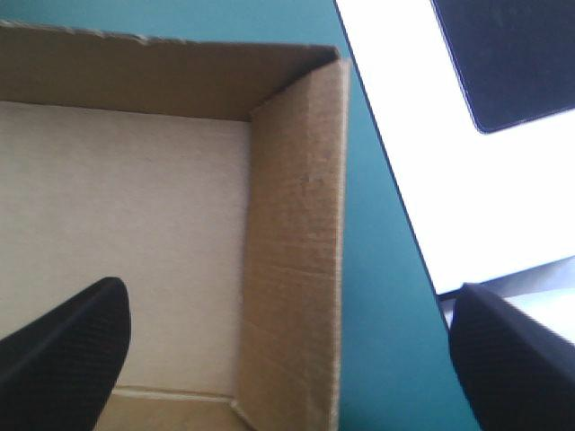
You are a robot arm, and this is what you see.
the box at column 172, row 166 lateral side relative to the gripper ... left
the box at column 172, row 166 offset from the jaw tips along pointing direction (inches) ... 7.0
